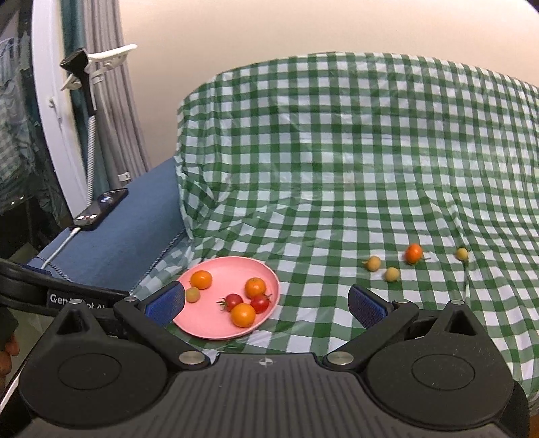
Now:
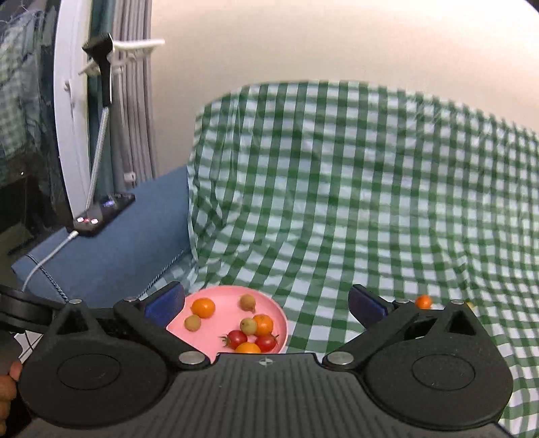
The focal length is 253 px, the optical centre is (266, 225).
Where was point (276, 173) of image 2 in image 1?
[259, 149]
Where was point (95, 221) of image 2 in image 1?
[94, 216]
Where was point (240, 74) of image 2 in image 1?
[214, 63]
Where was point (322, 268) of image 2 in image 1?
[312, 230]
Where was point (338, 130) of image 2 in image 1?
[312, 100]
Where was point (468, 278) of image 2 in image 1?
[460, 225]
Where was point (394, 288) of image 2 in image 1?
[384, 241]
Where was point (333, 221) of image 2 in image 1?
[320, 186]
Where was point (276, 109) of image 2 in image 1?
[251, 90]
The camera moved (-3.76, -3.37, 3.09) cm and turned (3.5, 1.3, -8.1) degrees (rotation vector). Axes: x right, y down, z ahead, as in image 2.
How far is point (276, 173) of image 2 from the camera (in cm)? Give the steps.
Same point in image 1: (259, 149)
Lens distortion: small
Corrected for the turn = (259, 149) rotated by (-3.5, -1.3, 8.1) degrees = (263, 165)
Parallax in x = 263 - 276 = -13 px
Pixels from centre = 263 - 266 = -3 px
Depth = (focal length · move right - pixels from centre · move ahead) / parallax = (253 · (-3.76) - (-3) · 3.09) / (-13) = (-951.28 - (-9.27)) / (-13) = -942.01 / (-13) = 72.5 cm
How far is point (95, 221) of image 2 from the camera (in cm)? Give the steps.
Same point in image 1: (94, 216)
Lens distortion: too large to triangulate
Depth by eye ≈ 36.8 cm
